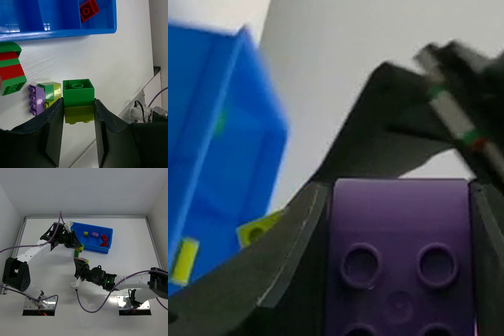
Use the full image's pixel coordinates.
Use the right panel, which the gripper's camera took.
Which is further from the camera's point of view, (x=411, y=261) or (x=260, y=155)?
(x=260, y=155)

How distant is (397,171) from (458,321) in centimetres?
16.5

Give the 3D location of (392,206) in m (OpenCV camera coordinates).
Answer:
(0.012, 0.008, 0.132)

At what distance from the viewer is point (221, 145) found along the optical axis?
0.574 metres

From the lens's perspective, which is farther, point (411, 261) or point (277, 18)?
point (277, 18)

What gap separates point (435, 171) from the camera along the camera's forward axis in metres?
0.725

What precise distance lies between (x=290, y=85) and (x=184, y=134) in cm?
39.2

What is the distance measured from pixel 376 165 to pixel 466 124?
0.170 ft

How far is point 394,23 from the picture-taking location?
0.750 meters

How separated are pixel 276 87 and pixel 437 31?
0.667ft

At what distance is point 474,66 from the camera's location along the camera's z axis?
0.245 meters

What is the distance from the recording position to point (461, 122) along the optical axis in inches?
9.17

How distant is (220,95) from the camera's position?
382mm

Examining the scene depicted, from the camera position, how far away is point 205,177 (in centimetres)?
56.6

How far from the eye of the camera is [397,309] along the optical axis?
0.127m

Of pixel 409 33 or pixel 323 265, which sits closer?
pixel 323 265

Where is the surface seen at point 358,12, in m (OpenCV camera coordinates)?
(0.027, -0.189, 0.756)
